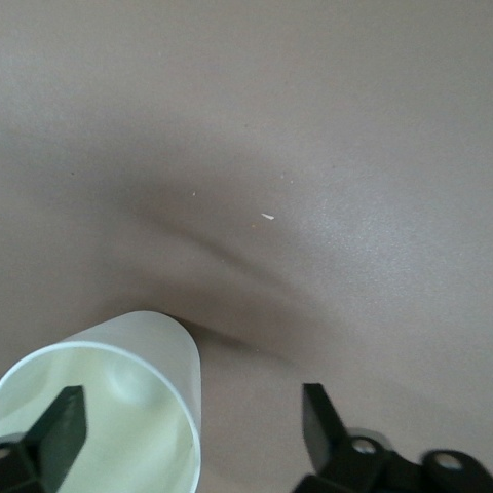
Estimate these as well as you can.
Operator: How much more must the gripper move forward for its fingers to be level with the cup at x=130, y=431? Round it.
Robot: Estimated 3 cm.
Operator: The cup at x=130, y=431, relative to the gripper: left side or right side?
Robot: Left, I think.
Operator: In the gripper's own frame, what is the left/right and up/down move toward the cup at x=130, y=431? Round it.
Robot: Go 3 cm to the left and 4 cm down.
